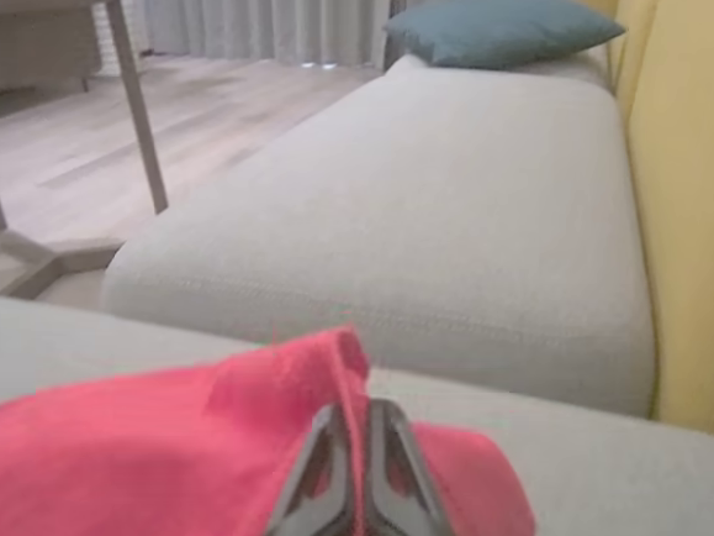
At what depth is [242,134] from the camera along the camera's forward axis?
2444mm

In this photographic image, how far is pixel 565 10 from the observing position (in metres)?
1.616

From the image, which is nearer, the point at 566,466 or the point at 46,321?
the point at 566,466

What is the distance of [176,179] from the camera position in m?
1.949

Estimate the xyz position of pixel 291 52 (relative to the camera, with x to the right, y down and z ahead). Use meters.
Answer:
(-0.395, -1.277, 3.914)

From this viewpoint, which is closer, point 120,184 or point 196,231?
point 196,231

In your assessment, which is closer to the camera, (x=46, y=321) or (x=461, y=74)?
(x=46, y=321)

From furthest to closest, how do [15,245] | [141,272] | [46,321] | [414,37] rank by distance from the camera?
[414,37]
[15,245]
[141,272]
[46,321]

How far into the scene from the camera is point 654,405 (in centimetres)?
53.7

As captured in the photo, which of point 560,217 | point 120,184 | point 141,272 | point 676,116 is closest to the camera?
point 141,272

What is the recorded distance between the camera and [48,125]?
255.7 centimetres

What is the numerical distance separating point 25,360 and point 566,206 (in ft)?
1.912

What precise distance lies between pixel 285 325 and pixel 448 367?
15.9 cm

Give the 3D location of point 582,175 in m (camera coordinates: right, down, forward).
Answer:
(0.298, -0.119, 0.834)

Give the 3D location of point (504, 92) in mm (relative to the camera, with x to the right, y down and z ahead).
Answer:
(295, -344, 1284)

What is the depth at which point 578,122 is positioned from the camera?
1.093 meters

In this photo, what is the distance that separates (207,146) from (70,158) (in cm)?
46.6

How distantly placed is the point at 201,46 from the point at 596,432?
4.149m

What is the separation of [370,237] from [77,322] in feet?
0.958

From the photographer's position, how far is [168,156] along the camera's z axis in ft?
7.187

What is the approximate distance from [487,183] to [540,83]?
715mm

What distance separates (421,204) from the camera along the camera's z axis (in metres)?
0.690

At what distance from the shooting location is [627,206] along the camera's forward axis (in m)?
0.775
